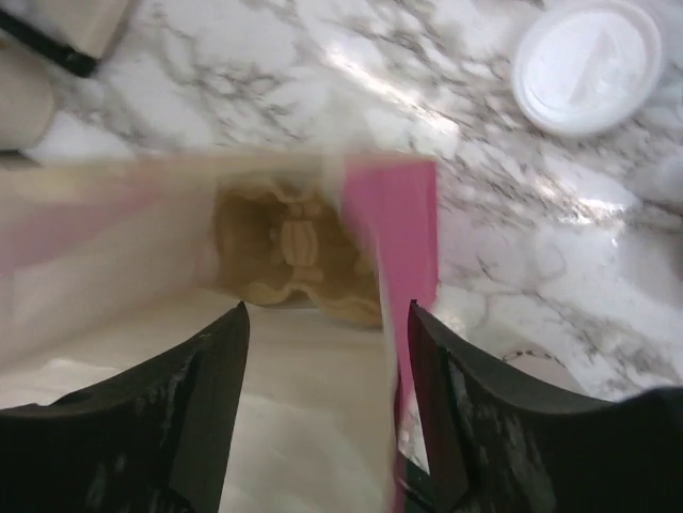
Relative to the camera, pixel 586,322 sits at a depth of 33.7 centimeters.
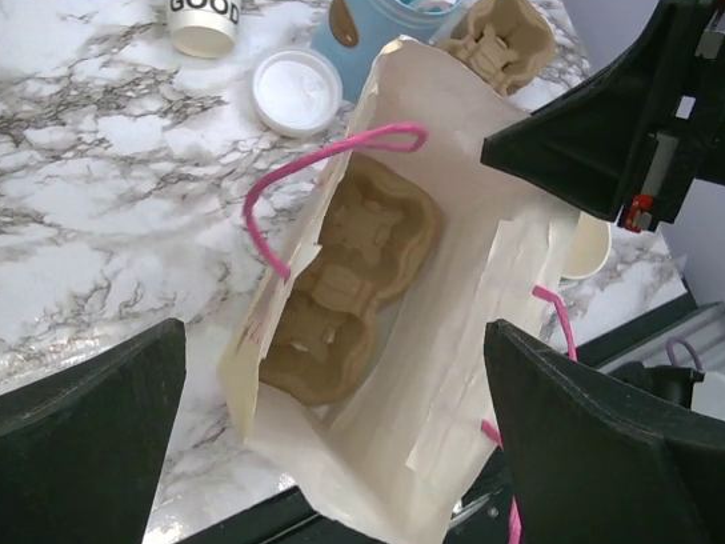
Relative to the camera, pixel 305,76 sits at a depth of 54.5 centimeters.
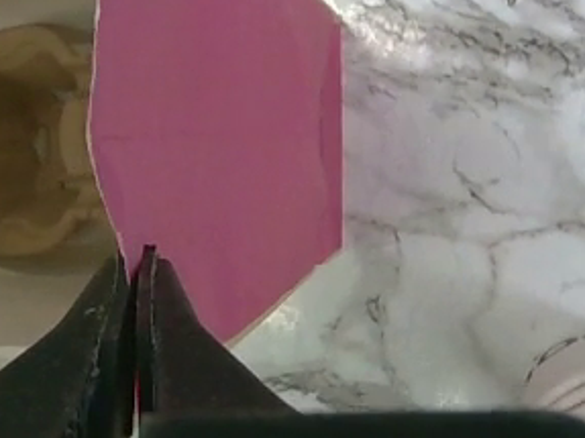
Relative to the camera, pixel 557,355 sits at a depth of 35.4 centimeters.
